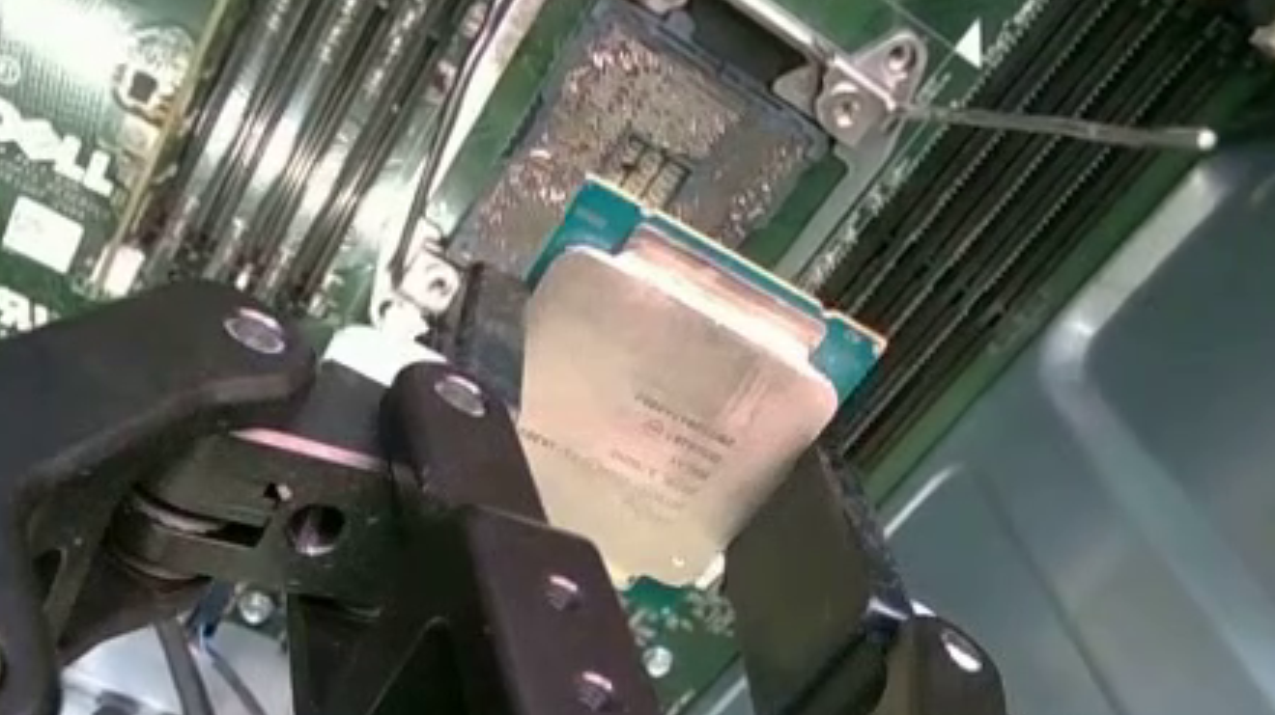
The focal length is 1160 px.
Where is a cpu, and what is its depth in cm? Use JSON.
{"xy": [679, 389], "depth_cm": 14.6}
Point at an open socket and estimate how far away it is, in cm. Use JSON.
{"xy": [624, 99], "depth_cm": 21.2}
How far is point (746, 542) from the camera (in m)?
0.157
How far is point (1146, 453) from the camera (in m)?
0.209
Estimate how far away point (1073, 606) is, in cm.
20.5
